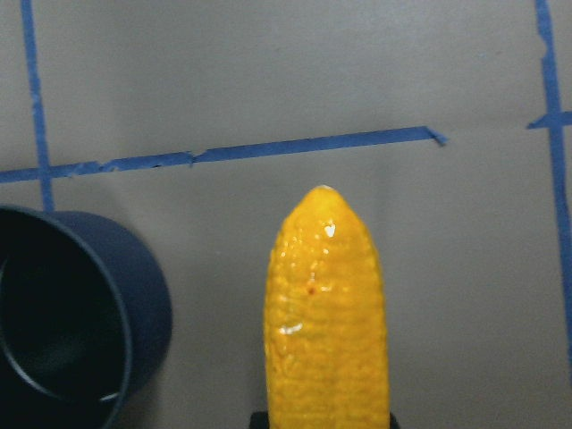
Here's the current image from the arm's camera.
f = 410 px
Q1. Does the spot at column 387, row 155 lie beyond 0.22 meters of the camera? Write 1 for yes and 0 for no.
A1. 1

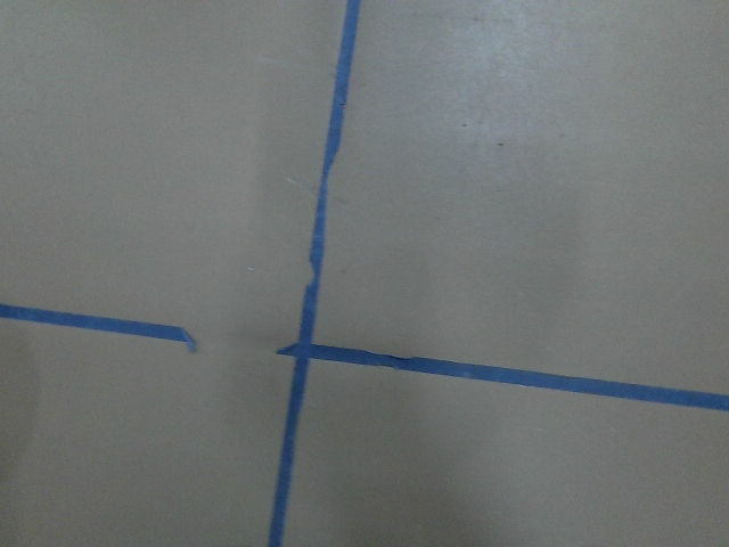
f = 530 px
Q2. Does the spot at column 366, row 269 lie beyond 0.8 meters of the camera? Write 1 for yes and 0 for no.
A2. 0

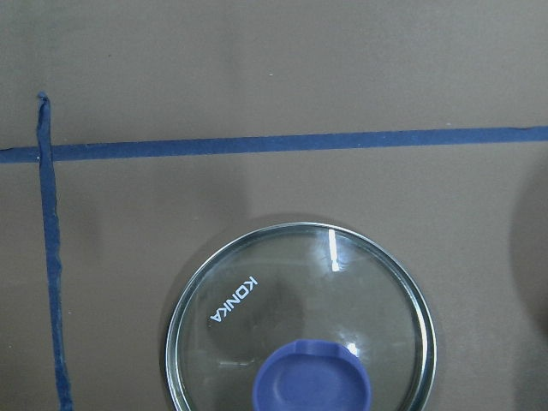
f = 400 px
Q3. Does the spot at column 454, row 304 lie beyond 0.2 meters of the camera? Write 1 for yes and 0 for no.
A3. 1

